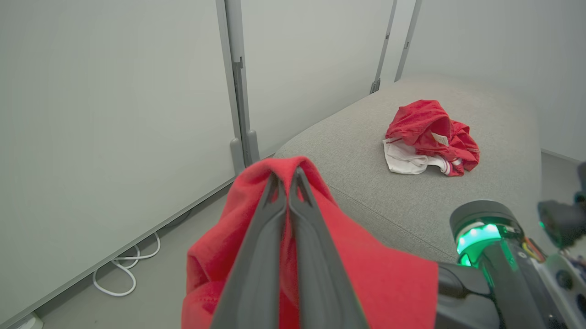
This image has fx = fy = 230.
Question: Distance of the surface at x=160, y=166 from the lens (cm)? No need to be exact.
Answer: The camera is separated from the surface at x=160, y=166 by 62 centimeters.

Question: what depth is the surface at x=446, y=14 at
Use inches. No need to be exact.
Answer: The estimated depth of the surface at x=446, y=14 from the camera is 44 inches.

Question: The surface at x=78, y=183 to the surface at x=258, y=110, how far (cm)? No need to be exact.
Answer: The vector from the surface at x=78, y=183 to the surface at x=258, y=110 has a length of 55 centimeters.

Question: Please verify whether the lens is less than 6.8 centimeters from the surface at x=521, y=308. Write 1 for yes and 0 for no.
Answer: 0

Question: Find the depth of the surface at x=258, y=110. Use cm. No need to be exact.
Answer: In this image, the depth of the surface at x=258, y=110 is roughly 83 centimeters.

